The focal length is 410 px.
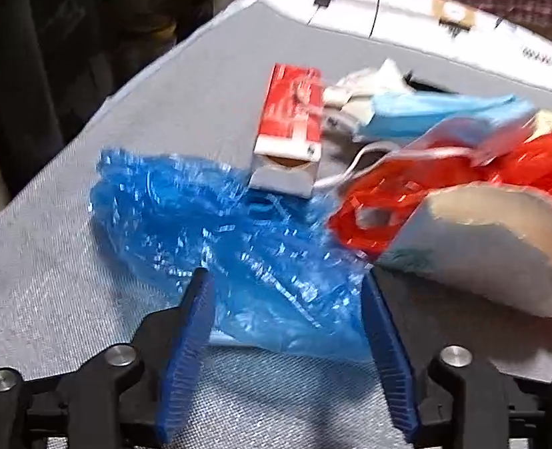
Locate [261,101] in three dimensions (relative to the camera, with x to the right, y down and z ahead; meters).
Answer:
(-0.011, -0.086, 0.280)

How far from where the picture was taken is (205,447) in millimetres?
131

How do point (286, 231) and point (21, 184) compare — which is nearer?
point (286, 231)

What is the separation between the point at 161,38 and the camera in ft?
1.542

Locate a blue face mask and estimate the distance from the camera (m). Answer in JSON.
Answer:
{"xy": [430, 114], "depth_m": 0.180}

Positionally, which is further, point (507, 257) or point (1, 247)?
point (1, 247)

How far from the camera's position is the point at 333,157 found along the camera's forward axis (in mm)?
242

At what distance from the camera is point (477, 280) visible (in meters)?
0.159

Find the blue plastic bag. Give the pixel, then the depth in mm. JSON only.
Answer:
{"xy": [223, 247], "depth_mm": 146}

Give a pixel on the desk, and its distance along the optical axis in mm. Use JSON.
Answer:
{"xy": [37, 327], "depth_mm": 150}

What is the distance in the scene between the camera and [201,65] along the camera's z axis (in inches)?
11.60

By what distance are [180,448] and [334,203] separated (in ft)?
0.420

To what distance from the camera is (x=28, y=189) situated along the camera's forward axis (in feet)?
0.629

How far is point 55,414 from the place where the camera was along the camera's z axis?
0.068 meters

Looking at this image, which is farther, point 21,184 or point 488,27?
point 488,27

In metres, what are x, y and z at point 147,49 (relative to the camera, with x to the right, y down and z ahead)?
(-0.167, -0.220, 0.472)

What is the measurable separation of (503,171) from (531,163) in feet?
0.045

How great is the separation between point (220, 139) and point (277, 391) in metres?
0.156

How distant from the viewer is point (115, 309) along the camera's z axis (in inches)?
6.46

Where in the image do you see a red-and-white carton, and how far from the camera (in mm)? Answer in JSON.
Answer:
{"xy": [290, 127], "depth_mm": 221}

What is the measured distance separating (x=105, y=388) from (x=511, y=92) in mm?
408
